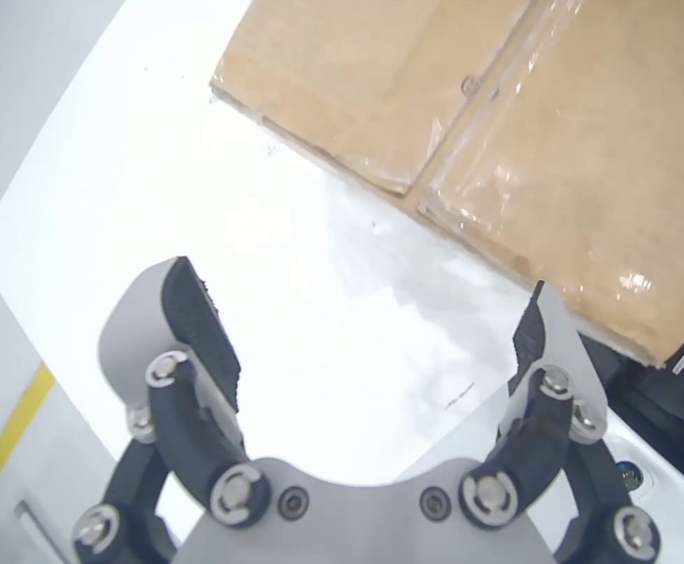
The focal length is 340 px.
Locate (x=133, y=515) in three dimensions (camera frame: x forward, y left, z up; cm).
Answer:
(7.1, 4.3, -4.9)

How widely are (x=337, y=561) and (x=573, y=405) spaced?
63 mm

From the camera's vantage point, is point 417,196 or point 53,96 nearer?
point 417,196

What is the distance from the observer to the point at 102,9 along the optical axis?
117.6cm

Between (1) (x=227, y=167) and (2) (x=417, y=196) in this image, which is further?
(1) (x=227, y=167)

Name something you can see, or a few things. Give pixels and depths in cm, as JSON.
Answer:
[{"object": "cardboard box", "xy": [561, 105], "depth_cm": 12.0}, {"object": "white desk", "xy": [142, 141], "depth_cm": 38.3}]

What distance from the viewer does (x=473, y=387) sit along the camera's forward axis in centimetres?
29.4

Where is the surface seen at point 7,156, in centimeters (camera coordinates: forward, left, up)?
(134.3, 137.6, 51.2)

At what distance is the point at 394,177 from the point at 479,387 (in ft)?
0.752

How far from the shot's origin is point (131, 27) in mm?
382

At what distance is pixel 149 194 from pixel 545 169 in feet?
1.307

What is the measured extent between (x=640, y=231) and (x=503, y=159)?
59mm

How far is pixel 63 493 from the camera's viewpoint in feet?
4.278

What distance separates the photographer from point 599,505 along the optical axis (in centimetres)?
6.5

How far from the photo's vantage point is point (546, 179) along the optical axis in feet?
0.406

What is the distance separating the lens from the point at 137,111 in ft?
1.258

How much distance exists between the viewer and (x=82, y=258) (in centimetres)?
41.6

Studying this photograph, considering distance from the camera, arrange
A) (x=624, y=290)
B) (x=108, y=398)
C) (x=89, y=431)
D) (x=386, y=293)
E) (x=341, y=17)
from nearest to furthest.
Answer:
(x=624, y=290) → (x=341, y=17) → (x=386, y=293) → (x=108, y=398) → (x=89, y=431)
